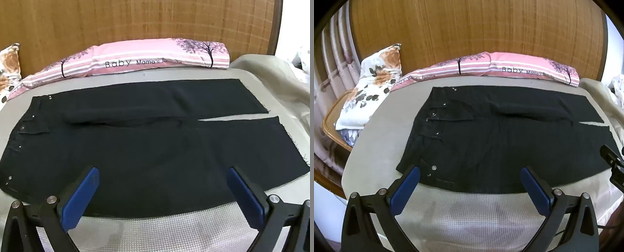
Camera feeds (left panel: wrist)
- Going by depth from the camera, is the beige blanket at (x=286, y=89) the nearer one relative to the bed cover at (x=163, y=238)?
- No.
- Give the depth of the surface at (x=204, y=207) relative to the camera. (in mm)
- About 194 mm.
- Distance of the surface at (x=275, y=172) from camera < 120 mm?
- No.
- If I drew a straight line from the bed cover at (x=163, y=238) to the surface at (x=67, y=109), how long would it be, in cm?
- About 39.6 cm.
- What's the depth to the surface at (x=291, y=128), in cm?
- About 29.4 cm.
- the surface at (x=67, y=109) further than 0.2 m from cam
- Yes.
